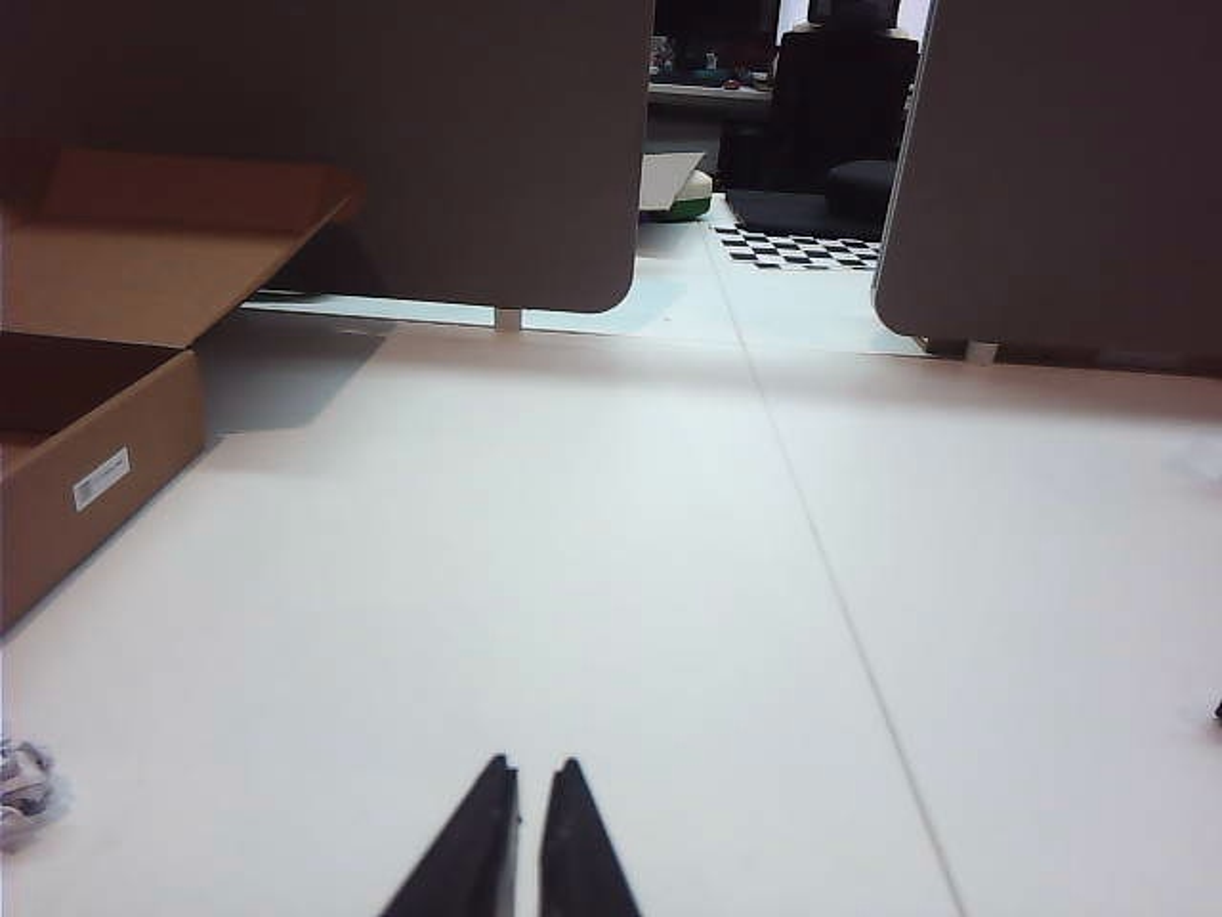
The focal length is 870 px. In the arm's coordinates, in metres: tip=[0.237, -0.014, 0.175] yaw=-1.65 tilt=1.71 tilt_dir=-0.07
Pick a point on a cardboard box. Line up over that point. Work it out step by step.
Cardboard box: pixel (96, 449)
Where the gripper would land: below the picture
Gap right in the picture ≈ -0.227 m
Gap up in the picture ≈ 0.286 m
Picture right, in the arm's axes = (cos(yaw), sin(yaw)) = (cos(-1.65), sin(-1.65)) = (-0.079, -0.997)
Picture up, in the arm's axes = (-sin(yaw), cos(yaw)) = (0.997, -0.079)
Move = gap right × picture right + gap up × picture up = -0.227 × (-0.079, -0.997) + 0.286 × (0.997, -0.079) = (0.303, 0.204) m
Target = tip + move = (0.237, -0.014) + (0.303, 0.204) = (0.540, 0.190) m
Length of the move = √(0.303² + 0.204²) = 0.365 m
Lined up to begin with (within 0.02 m)? 0.365 ≥ 0.02, so no
